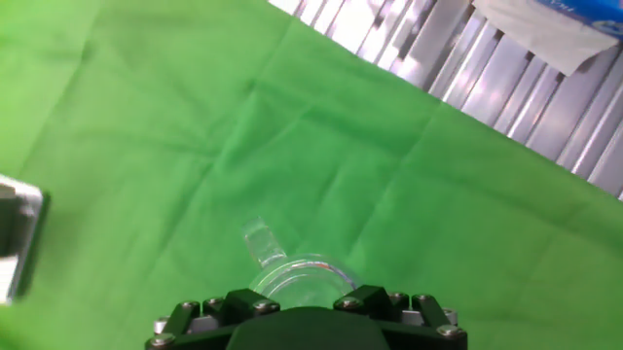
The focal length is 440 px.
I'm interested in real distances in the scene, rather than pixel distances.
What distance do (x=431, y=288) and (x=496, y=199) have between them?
118 millimetres

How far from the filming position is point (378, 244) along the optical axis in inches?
18.88

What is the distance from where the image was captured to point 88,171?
0.481 meters

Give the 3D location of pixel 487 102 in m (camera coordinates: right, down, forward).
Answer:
(0.186, -0.073, 0.474)

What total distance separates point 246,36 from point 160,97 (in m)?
0.115

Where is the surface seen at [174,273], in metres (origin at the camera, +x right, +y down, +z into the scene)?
(-0.154, 0.113, 0.485)

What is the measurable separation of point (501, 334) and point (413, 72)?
0.987 ft

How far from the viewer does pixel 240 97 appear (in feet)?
1.561

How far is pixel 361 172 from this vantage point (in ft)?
1.564

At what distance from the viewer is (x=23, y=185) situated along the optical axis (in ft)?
1.558

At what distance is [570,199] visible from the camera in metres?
0.462

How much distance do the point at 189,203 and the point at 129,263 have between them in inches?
3.68

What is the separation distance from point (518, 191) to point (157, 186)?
0.389m

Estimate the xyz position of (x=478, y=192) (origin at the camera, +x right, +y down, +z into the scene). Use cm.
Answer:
(17.6, 2.4, 47.3)

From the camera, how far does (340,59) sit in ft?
1.549

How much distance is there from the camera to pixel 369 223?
0.479 meters

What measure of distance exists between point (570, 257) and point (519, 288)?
6.4 centimetres

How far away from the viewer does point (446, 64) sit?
47.4 cm
